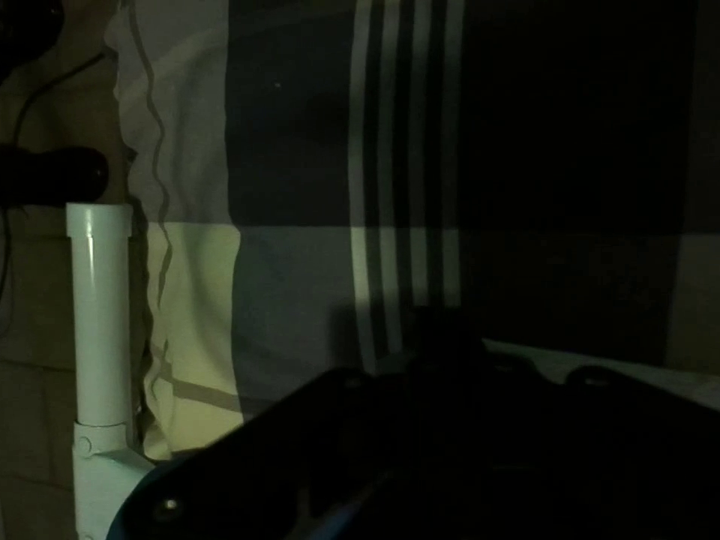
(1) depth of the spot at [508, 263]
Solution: 0.169 m
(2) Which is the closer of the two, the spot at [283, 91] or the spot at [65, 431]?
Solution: the spot at [283, 91]
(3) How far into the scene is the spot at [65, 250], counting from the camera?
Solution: 1.126 m
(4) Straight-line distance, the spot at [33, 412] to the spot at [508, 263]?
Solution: 1.397 m
